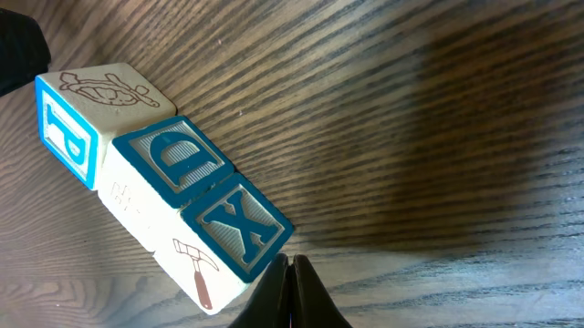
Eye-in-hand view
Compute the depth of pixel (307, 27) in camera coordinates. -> 7.6 centimeters.
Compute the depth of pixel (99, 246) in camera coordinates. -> 20.1 centimeters.
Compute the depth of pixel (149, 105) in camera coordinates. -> 10.3 centimeters.
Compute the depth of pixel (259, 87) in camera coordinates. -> 9.0 centimeters.
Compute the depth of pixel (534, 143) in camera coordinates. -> 6.3 centimeters.
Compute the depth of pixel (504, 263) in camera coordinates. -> 7.6 centimeters.
